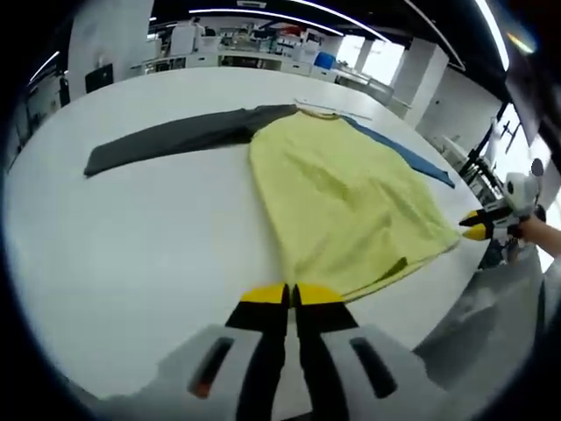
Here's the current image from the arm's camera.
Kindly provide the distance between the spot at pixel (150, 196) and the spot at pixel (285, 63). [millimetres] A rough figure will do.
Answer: 2464 millimeters or so.
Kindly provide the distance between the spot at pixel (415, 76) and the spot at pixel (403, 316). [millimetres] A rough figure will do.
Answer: 4916 millimeters or so.
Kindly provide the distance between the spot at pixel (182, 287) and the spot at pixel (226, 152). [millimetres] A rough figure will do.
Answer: 192 millimeters or so.
